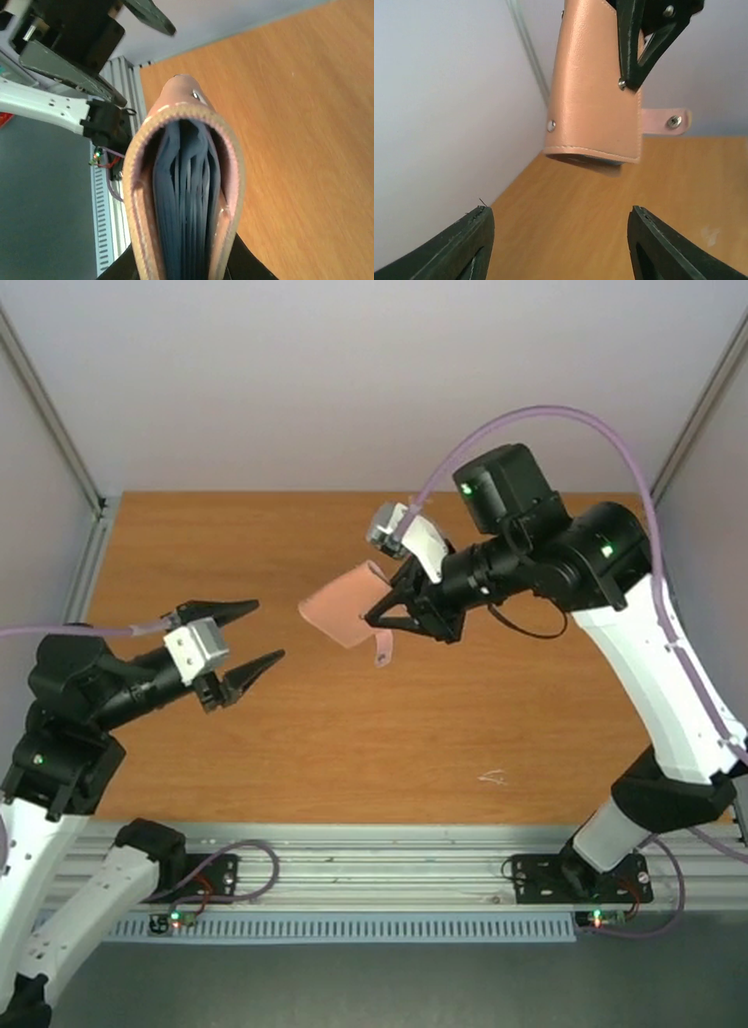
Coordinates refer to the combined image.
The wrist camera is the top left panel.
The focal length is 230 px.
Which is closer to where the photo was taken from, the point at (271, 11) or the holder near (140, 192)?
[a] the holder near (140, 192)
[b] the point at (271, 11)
[a]
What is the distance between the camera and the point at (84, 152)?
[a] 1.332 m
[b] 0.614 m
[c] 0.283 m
[b]
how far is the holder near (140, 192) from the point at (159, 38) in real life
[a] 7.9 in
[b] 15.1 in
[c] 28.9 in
[c]
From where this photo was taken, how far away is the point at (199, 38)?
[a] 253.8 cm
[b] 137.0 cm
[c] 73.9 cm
[c]
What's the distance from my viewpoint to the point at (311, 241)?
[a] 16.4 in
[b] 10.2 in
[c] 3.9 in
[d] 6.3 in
[a]
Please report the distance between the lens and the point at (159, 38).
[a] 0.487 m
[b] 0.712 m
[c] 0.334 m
[b]
